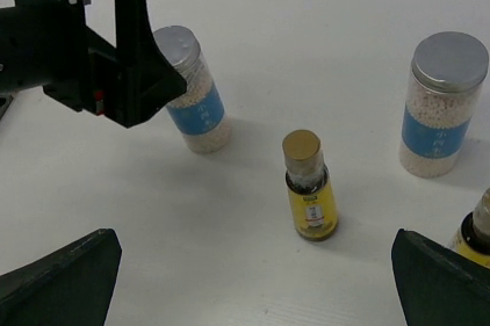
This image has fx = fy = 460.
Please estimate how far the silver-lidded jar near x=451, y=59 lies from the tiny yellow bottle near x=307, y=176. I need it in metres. Approximately 0.148 m.
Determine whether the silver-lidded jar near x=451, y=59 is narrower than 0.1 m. Yes.
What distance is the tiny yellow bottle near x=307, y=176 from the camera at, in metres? Approximately 0.359 m.
